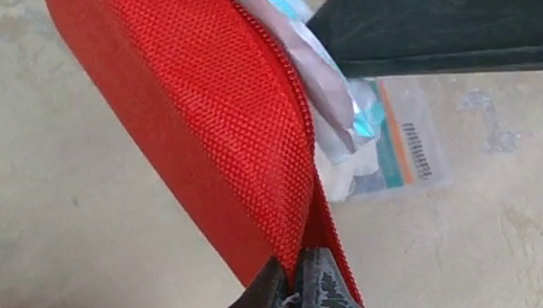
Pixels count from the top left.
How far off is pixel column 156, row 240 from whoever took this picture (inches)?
14.9
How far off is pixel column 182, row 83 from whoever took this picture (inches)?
5.3
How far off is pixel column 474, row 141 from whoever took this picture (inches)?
17.5
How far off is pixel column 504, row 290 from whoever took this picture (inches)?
16.1
